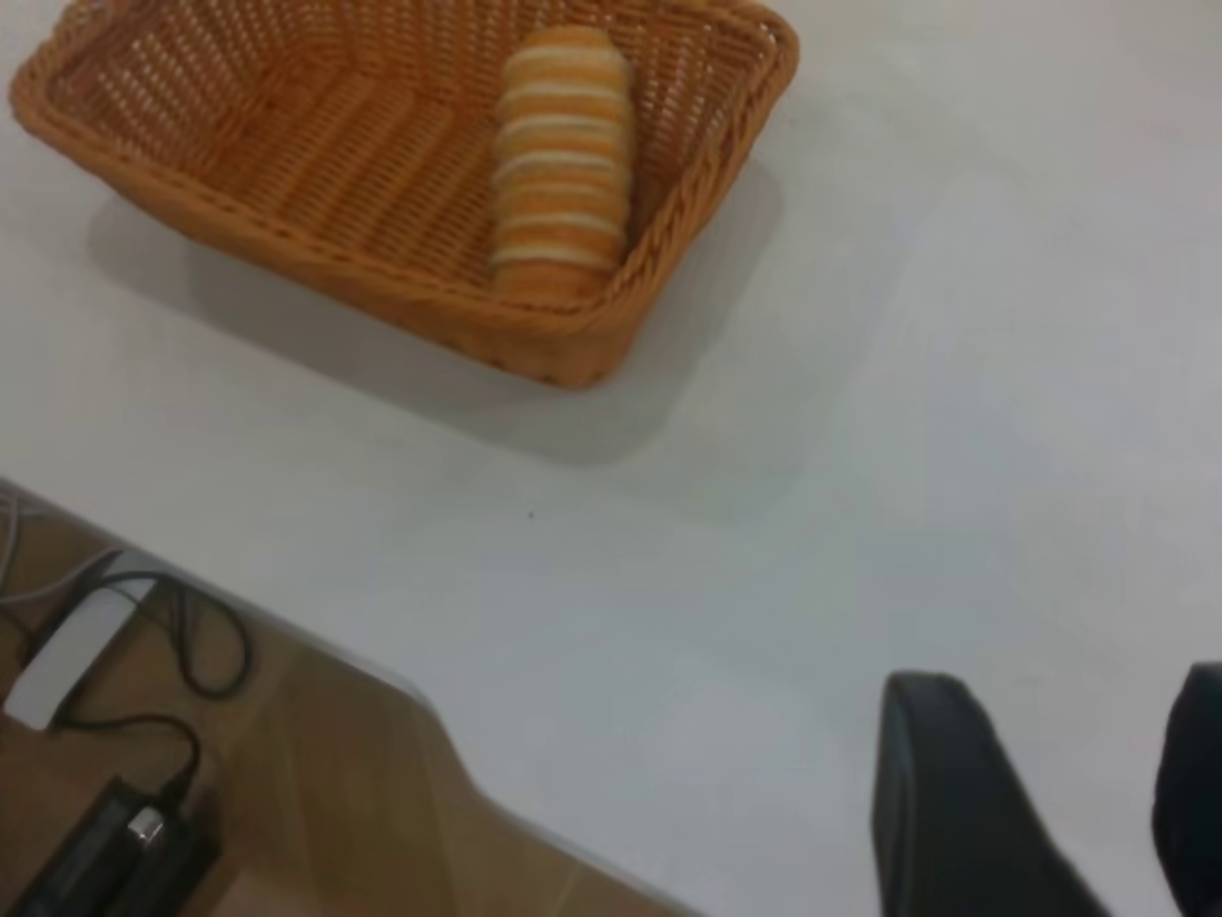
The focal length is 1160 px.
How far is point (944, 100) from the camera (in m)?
0.60
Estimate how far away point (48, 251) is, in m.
0.56
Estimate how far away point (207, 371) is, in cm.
52.1
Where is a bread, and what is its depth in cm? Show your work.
Position in the image: (566, 142)
Edge pixels: (496, 158), (631, 166)
Size in pixels = sqrt((631 - 496)**2 + (166 - 158)**2) = 135 px
Real size ~ 5.9 cm
Distance from the camera = focal length * real size / size in pixels = 1160 * 5.9 / 135 = 50.7 cm
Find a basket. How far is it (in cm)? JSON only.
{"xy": [302, 134], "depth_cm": 58.0}
